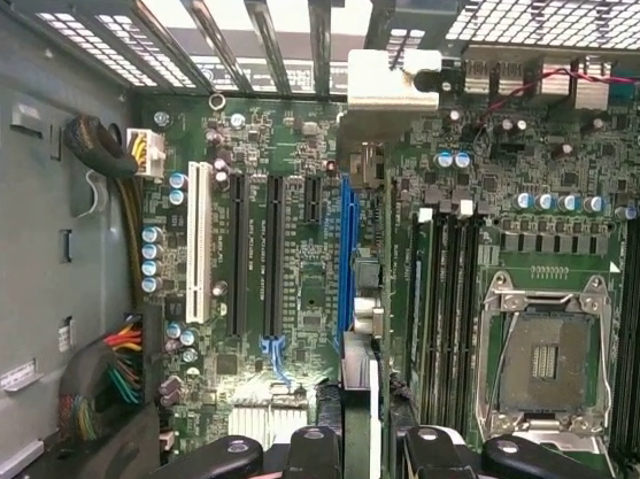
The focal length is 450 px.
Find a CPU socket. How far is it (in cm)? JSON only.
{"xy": [542, 389], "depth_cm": 26.0}
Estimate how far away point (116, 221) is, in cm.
23.7
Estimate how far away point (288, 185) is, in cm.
25.1
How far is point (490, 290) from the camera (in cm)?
25.7
